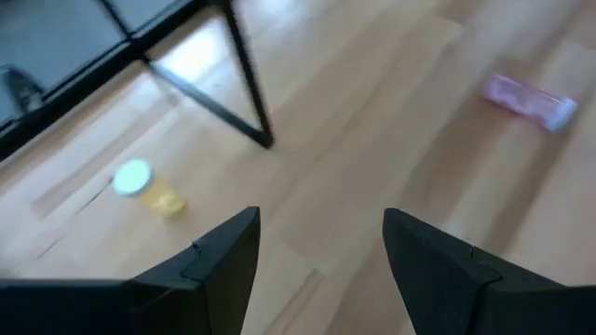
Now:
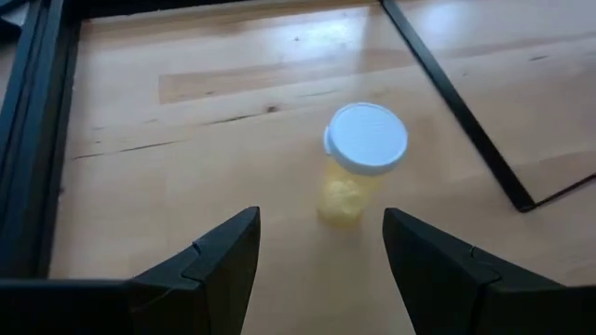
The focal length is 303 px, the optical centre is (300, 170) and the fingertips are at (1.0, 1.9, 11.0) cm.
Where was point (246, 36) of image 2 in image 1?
[73, 143]
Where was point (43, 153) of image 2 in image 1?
out of view
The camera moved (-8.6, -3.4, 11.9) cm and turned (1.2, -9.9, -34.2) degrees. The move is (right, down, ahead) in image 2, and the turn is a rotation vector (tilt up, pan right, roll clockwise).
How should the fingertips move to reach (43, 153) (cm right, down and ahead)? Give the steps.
In image 1: out of view, so can't triangulate
Depth by eye ≈ 15.3 cm
Right of the camera ≈ -13.2 cm
Down from the camera ≈ -0.9 cm
From the fingertips = (right, down, depth) - fingertips = (-13.2, -0.9, 15.3) - (1.0, 1.9, 11.0) = (-14.2, -2.8, 4.3) cm
Between the fingers? no
